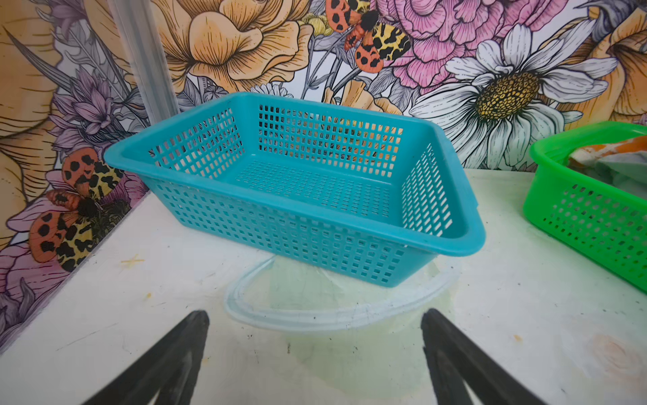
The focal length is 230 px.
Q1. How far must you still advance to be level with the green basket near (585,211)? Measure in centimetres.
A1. 18.1

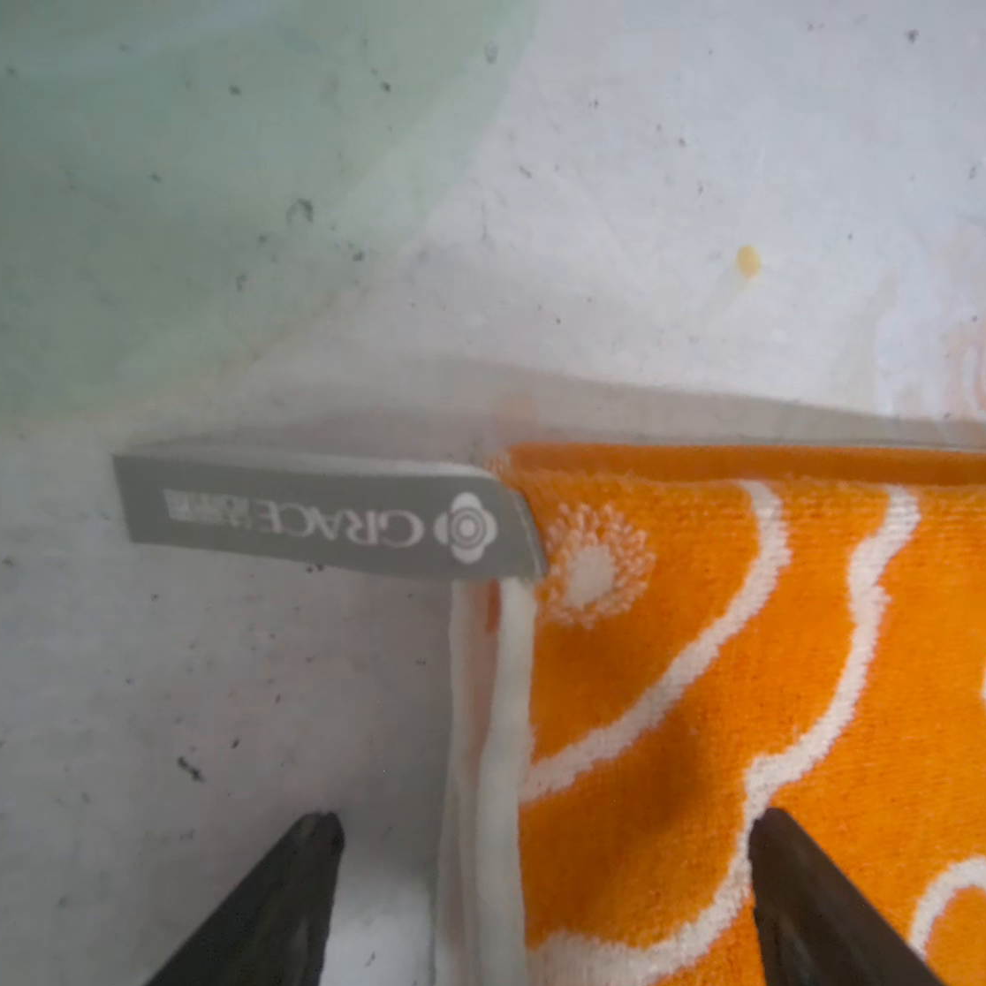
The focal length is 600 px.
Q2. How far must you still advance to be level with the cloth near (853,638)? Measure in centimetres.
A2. 2.6

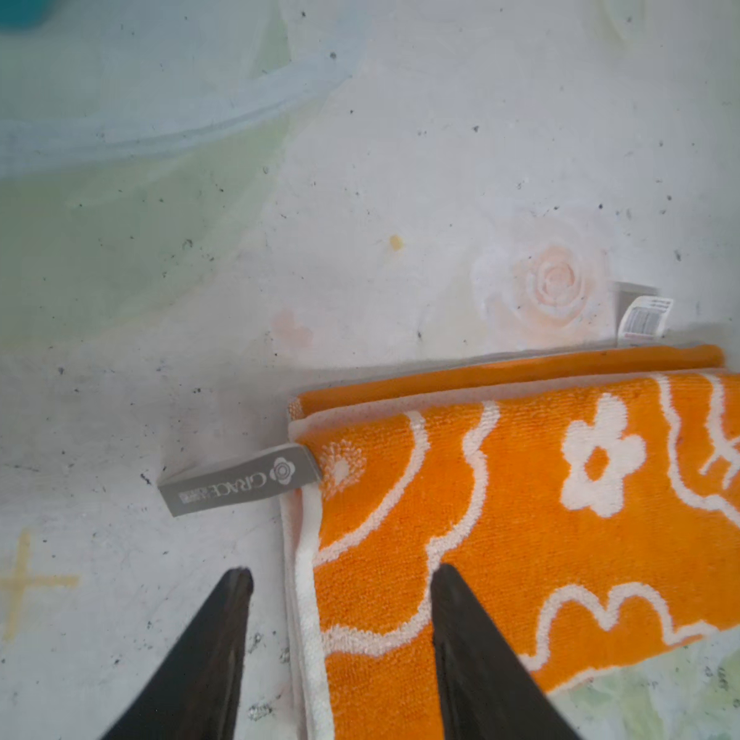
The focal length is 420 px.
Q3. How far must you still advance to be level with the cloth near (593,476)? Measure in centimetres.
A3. 7.6

